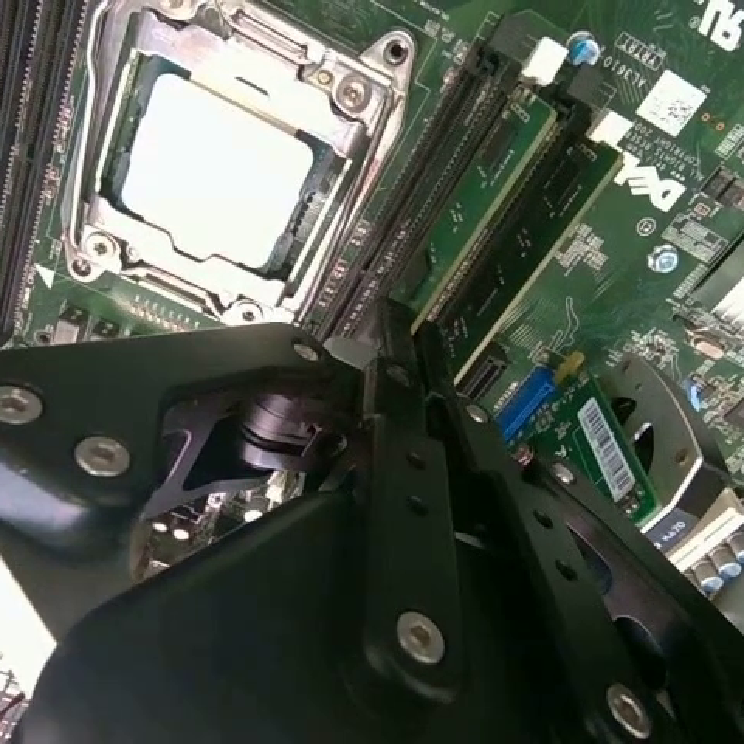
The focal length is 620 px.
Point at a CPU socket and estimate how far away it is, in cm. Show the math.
Pixel: (244, 138)
Edge pixels: (93, 126), (371, 190)
Apparent size = √((371 − 93)² + (190 − 126)²) = 285 px
Real size ≈ 7.4 cm
Distance = focal length × real size ÷ apparent size = 620 × 7.4 ÷ 285 = 16.1 cm
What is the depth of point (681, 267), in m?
0.174
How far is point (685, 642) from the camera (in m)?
0.091
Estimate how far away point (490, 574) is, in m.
0.089
